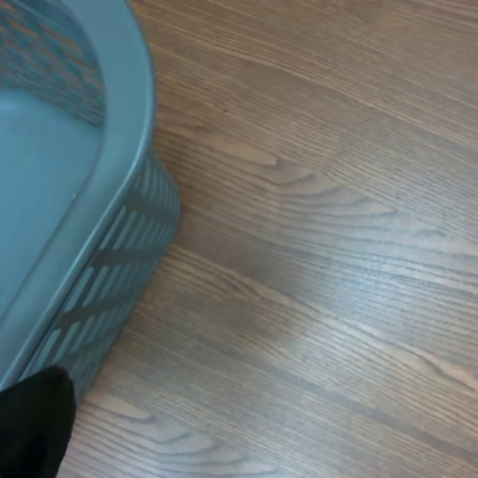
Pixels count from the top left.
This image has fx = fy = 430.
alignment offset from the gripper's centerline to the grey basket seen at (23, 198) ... 27.7 cm left, 7.9 cm down
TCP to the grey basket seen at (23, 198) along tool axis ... 33.5 cm
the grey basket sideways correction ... 27.7 cm left
